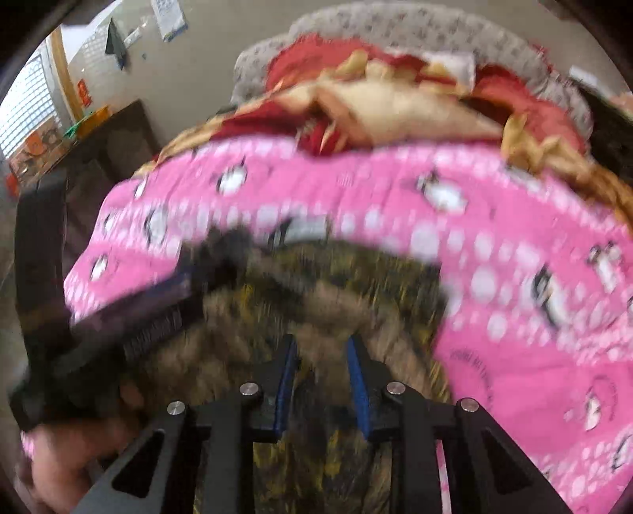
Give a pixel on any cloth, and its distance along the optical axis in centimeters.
(336,285), 13.4 cm
